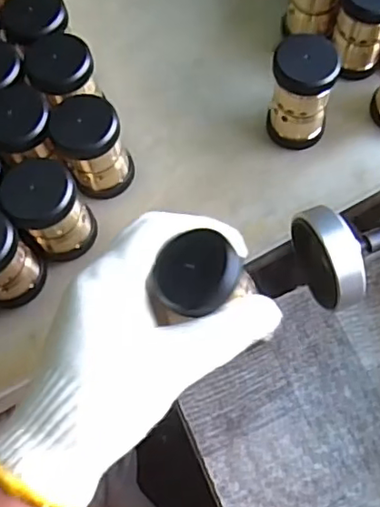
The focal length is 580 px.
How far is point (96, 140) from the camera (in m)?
0.40
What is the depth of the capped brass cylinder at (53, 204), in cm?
39.3
